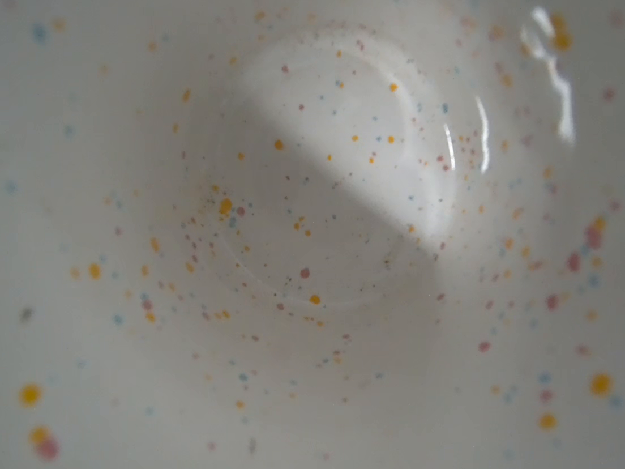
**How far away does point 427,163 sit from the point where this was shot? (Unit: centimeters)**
11.6 centimeters

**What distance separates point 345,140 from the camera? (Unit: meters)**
0.118 meters

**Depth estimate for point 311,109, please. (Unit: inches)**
4.6 inches

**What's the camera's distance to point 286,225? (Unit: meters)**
0.121 meters

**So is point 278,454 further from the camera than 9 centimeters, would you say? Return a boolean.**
false

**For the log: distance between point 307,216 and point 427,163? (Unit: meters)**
0.040 meters

